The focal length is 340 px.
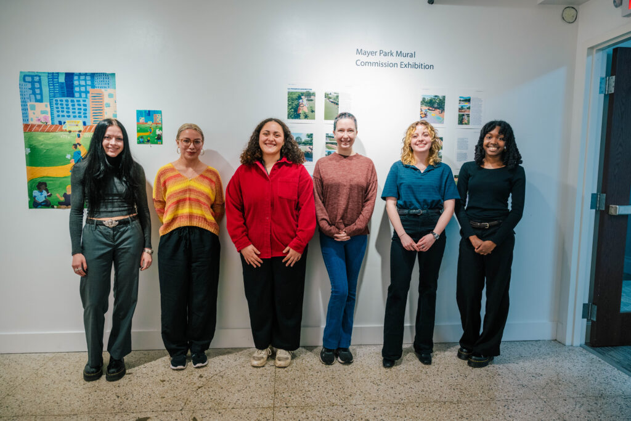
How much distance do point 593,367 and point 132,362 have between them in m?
3.45

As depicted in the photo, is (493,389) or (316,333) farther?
(316,333)

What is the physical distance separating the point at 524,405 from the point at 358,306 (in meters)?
1.26

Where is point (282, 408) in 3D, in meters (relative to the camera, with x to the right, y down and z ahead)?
(-0.20, 1.19, 2.04)

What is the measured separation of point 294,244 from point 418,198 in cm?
94

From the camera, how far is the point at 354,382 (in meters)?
2.31

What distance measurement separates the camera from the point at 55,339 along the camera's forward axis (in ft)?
8.80

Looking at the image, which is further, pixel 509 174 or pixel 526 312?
pixel 526 312

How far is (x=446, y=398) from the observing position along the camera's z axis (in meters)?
2.15

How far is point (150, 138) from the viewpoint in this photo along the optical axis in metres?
2.60

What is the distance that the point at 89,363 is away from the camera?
2.35 m

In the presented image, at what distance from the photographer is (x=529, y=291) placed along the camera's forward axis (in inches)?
117

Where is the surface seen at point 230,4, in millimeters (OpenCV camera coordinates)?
(-637, -1552, 2561)

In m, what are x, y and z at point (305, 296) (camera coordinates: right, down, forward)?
(-0.08, 0.71, 2.81)

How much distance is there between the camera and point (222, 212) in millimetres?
2590

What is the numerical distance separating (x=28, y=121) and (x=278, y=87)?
1.88m

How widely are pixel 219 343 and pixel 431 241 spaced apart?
6.09 feet

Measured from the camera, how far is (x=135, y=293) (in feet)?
7.90

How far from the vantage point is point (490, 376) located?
242cm

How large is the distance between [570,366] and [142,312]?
333 centimetres

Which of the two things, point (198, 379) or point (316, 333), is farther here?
point (316, 333)
